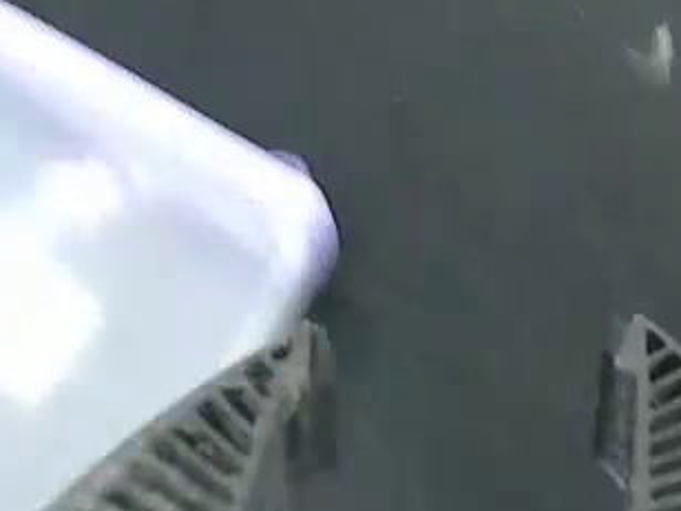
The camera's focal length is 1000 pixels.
nearest pick (the surface at <292, 71>, the surface at <197, 264>): The surface at <197, 264>.
closer: the surface at <144, 368> or the surface at <142, 21>: The surface at <144, 368>.
the surface at <343, 370> → the surface at <144, 368> length: 4.7 centimeters.
